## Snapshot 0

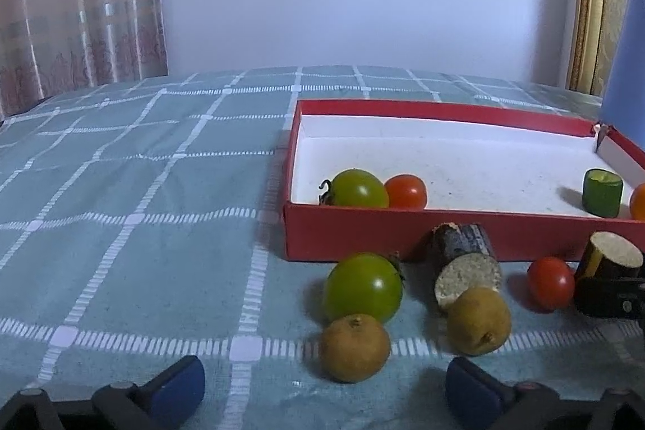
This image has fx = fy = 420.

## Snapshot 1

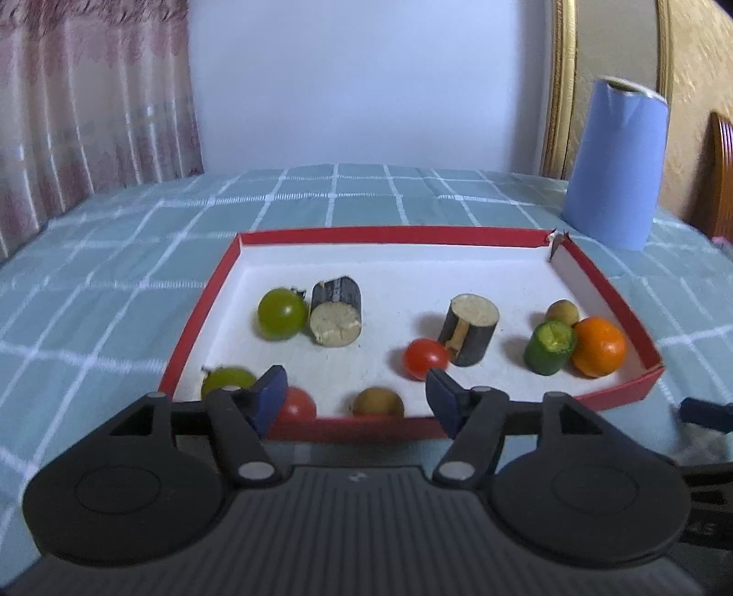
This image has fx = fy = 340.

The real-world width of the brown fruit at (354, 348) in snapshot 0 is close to 0.027 m.
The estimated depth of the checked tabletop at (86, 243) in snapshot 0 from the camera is 0.231 m.
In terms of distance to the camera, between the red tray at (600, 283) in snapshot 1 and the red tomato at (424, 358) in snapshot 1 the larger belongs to the red tray.
